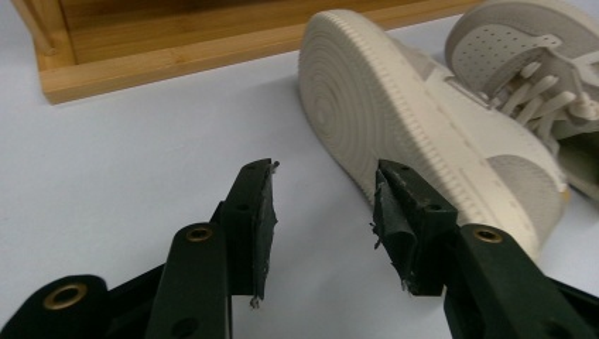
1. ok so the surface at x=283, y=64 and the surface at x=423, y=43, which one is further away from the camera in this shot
The surface at x=423, y=43.
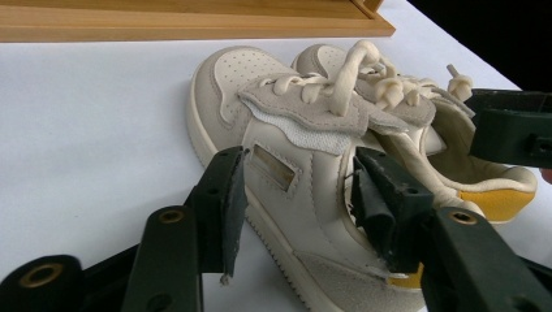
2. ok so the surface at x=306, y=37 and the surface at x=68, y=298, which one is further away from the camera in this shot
The surface at x=306, y=37.
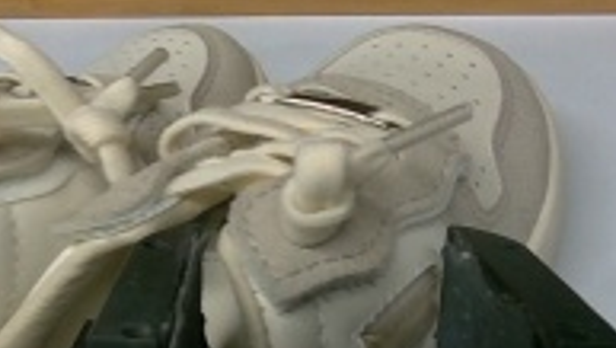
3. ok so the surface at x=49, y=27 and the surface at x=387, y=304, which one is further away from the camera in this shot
The surface at x=49, y=27.
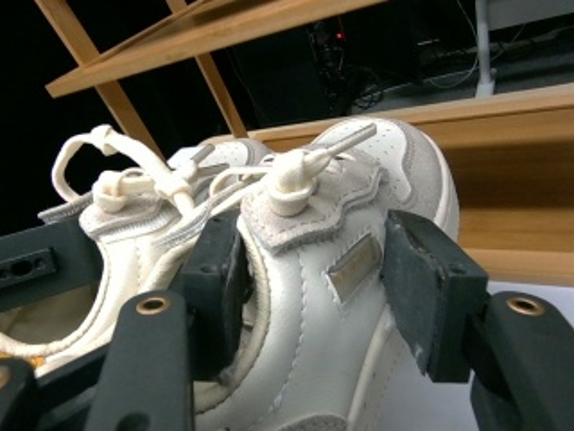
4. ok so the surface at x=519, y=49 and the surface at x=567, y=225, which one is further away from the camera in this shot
The surface at x=519, y=49.
